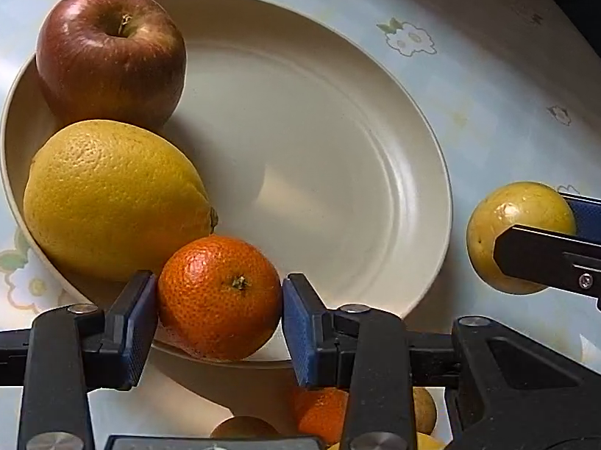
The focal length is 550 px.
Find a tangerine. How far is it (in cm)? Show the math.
Pixel: (218, 295)
Opposite edges: (218, 361), (220, 236)
Size in pixels = sqrt((220 - 218)**2 + (361 - 236)**2) = 125 px
Real size ~ 3.5 cm
Depth = focal length * real size / size in pixels = 550 * 3.5 / 125 = 15.4 cm
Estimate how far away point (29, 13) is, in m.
0.282
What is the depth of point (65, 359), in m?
0.085
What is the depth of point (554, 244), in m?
0.161
